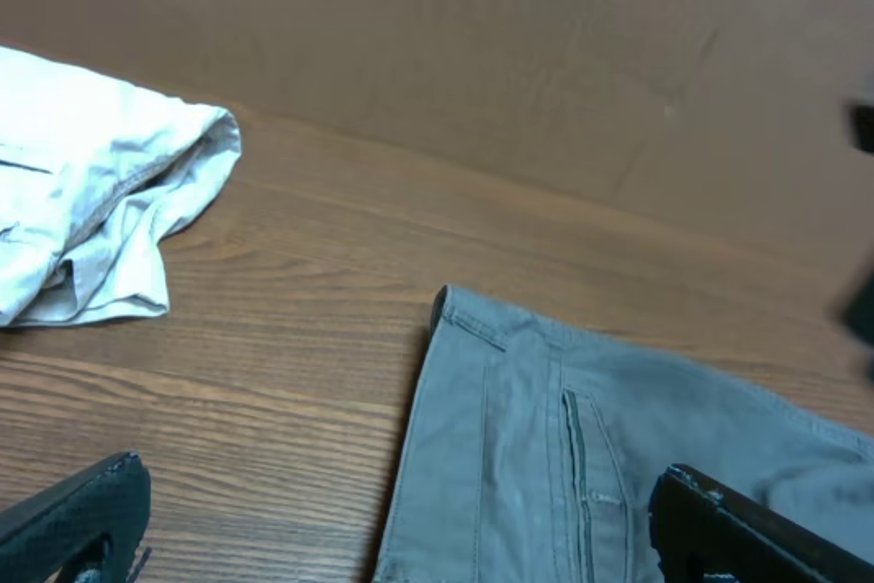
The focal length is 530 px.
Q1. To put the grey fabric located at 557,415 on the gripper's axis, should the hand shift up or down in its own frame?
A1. down

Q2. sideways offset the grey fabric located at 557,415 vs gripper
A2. right: 88 mm

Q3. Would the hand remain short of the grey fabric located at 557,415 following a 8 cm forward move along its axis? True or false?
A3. true

